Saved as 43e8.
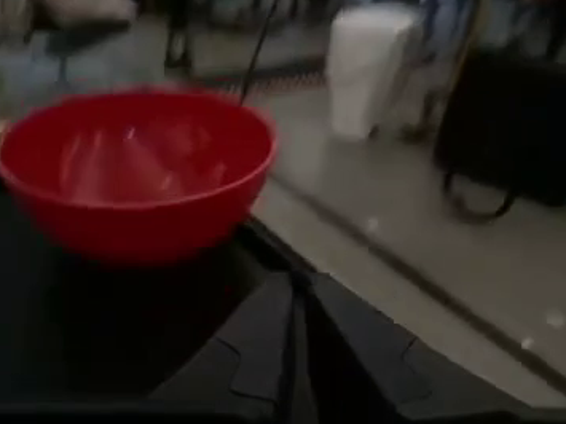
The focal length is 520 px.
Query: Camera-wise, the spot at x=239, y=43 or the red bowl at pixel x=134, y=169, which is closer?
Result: The red bowl at pixel x=134, y=169
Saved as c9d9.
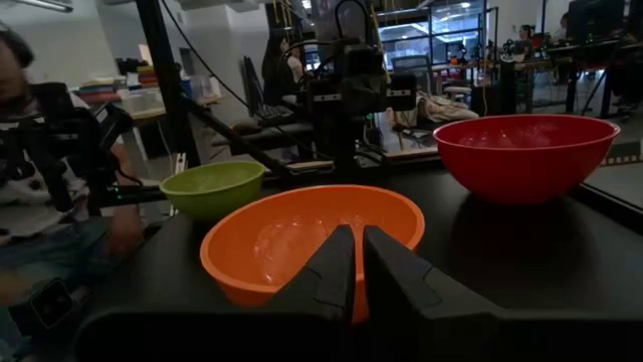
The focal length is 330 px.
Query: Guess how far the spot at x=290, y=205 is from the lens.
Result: Approximately 0.42 meters
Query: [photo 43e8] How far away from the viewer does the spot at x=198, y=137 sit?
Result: Approximately 0.56 meters
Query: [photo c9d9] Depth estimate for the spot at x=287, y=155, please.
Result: Approximately 1.09 meters
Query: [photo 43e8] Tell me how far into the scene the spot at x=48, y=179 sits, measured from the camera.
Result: Approximately 0.50 meters
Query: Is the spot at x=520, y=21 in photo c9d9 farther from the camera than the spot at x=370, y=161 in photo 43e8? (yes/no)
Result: Yes
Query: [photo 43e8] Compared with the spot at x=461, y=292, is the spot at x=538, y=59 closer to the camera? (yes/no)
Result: No
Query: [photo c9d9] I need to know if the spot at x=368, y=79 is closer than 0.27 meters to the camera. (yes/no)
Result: No
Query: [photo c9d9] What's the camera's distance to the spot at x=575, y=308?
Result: Approximately 0.30 meters
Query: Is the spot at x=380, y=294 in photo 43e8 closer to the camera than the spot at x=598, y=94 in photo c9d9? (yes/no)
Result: Yes
